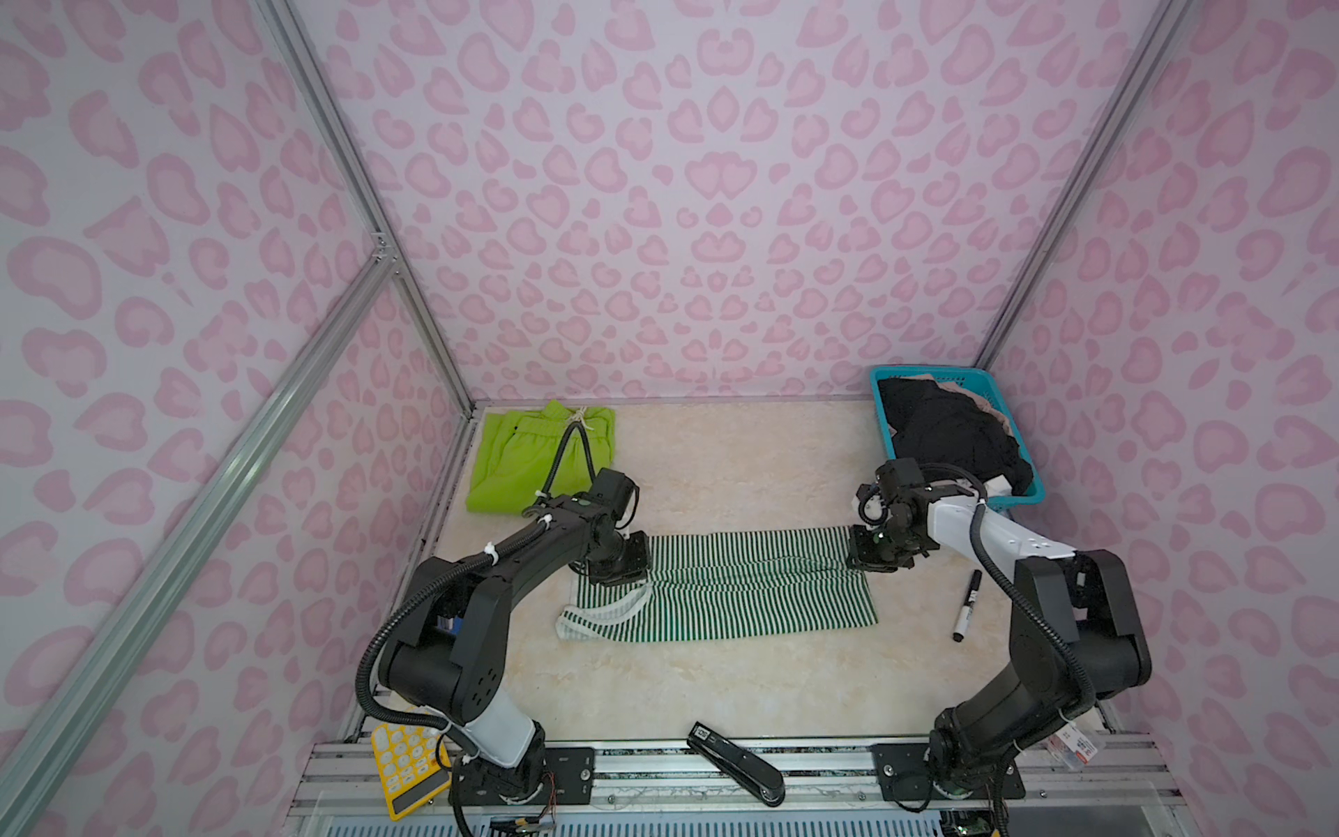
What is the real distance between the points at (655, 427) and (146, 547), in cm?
82.1
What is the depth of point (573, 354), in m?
1.16
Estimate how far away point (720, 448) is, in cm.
115.0
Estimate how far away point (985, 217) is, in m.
0.94
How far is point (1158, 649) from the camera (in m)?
0.76
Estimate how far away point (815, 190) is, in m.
0.91
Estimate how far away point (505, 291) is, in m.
1.05
